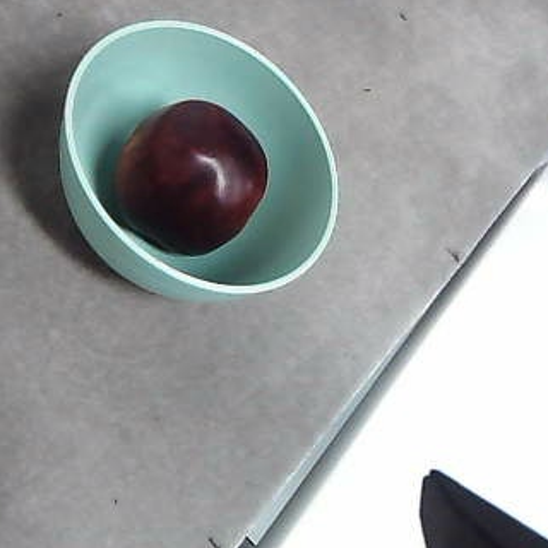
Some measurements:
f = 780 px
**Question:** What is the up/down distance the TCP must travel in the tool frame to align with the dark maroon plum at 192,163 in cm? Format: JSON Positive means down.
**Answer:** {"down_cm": -1.9}

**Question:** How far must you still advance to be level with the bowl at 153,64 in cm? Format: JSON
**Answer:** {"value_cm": 25.2}

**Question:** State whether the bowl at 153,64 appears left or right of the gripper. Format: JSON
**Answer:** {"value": "left"}

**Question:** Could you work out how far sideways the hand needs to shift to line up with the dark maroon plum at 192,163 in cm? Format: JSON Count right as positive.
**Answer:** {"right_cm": -0.5}

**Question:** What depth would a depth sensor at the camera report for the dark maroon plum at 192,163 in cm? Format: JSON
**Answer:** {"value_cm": 29.8}

